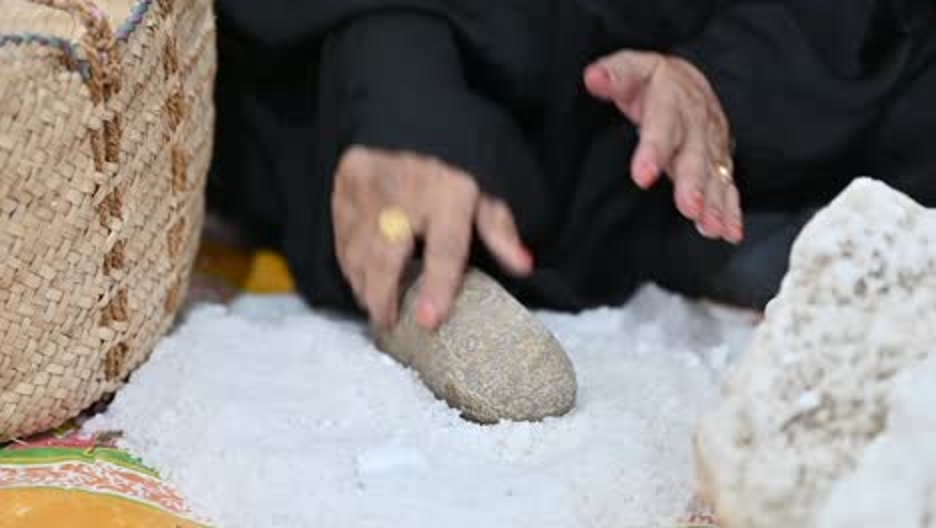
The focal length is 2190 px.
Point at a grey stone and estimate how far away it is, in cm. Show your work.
Position in the image: (487, 357)
Edges: (401, 319), (575, 395)
Size in pixels = √((575 − 401)² + (395 − 319)²) = 190 px
True size ≈ 14.0 cm
Depth = focal length × true size ÷ size in pixels = 2190 × 14.0 ÷ 190 = 161.4 cm
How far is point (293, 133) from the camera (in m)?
1.89
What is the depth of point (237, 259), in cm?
201.6
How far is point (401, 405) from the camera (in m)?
1.62
